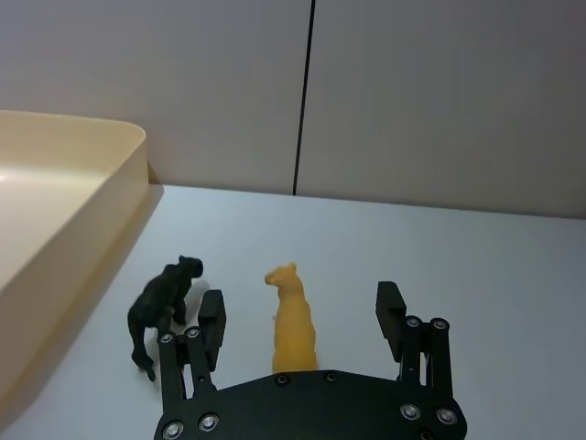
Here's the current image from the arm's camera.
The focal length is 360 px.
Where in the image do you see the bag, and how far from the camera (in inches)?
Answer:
I can't spot any bag.
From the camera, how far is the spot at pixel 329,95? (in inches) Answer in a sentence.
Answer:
The spot at pixel 329,95 has a depth from the camera of 17.4in.
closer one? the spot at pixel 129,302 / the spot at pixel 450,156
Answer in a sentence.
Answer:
Of the two, the spot at pixel 129,302 and the spot at pixel 450,156, the one nearest the camera is the spot at pixel 129,302.
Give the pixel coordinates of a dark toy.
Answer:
165,302
